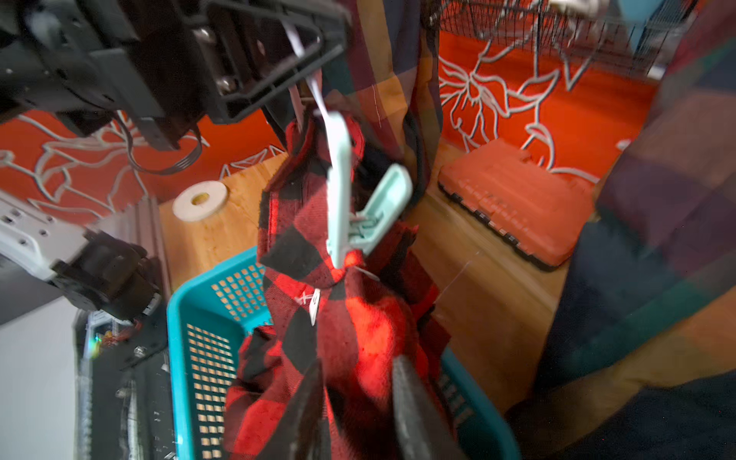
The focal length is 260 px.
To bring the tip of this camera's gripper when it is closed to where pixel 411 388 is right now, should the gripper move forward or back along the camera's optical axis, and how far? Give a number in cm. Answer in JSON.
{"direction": "back", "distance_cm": 1.8}

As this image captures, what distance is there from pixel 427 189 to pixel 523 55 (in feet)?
0.98

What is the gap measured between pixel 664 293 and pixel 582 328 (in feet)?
0.25

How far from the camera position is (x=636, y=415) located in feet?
0.58

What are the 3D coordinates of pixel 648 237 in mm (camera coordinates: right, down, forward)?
(244, 11, 218)

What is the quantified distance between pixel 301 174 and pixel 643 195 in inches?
11.58

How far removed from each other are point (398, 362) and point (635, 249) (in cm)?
27.1

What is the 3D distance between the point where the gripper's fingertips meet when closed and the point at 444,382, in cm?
22.8

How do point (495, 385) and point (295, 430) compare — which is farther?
point (495, 385)

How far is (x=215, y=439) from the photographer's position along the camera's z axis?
26.3 centimetres

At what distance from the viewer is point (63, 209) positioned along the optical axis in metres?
0.57

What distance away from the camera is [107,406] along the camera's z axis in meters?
0.36

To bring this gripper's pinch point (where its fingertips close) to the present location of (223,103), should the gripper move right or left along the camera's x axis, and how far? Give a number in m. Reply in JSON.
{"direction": "left", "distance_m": 0.075}

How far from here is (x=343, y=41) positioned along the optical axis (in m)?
0.13

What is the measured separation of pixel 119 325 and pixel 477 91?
0.83 meters

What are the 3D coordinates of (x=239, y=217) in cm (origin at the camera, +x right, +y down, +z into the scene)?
(-27.3, -1.4, 58.2)

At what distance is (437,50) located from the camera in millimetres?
526

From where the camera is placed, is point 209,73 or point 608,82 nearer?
point 209,73

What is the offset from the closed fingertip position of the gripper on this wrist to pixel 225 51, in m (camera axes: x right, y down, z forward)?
(-0.069, -0.133, 0.037)

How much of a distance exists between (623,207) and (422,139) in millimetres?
339

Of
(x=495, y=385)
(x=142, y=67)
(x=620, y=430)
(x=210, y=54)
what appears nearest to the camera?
(x=142, y=67)

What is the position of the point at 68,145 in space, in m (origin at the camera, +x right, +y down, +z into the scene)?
(-0.588, -0.147, 0.519)

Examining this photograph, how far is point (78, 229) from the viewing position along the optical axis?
0.35 m

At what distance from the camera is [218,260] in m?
0.51

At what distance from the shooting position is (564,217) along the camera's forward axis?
440 mm

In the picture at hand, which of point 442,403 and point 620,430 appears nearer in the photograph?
point 620,430

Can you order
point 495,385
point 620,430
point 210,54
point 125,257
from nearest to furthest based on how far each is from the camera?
1. point 210,54
2. point 620,430
3. point 495,385
4. point 125,257
